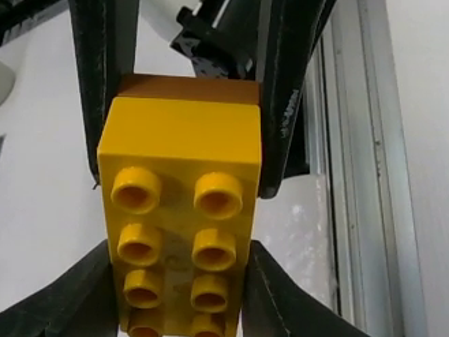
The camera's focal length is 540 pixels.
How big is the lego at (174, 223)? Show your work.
True span ≈ 6.5 cm
Opposite edges: (168, 335), (184, 78)
Span in pixels = √((184 − 168)² + (335 − 78)²) = 257 px
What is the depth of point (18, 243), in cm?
68.8
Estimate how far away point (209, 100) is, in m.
0.118
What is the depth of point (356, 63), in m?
0.513
